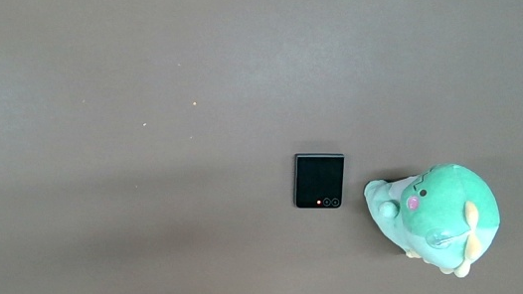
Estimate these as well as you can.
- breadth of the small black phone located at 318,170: 7.1 centimetres
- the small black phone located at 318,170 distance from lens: 58.4 centimetres
